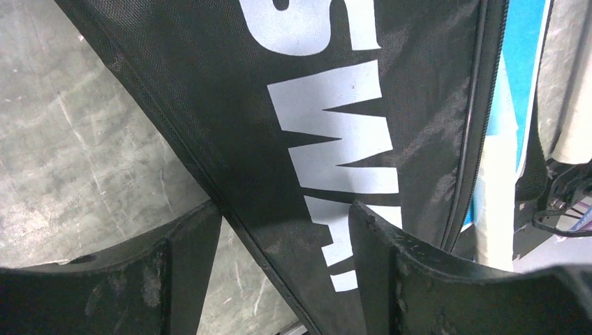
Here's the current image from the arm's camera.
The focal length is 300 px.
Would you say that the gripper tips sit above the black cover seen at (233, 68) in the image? No.
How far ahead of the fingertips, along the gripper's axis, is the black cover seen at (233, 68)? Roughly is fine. Still 0.02 meters.
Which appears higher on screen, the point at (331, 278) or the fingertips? In the photo, the fingertips appear higher than the point at (331, 278).
